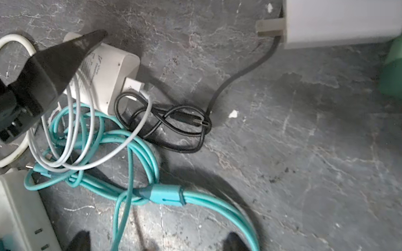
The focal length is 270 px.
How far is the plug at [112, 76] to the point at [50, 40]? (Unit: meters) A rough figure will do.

About 0.10 m, straight-line.

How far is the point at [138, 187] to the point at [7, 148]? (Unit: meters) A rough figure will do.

About 0.15 m, straight-line.

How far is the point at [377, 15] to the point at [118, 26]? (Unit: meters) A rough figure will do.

About 0.17 m, straight-line.

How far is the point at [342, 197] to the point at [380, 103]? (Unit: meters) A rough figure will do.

About 0.05 m, straight-line.

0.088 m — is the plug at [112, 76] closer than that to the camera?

No

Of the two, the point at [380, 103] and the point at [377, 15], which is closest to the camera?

The point at [377, 15], it seems.

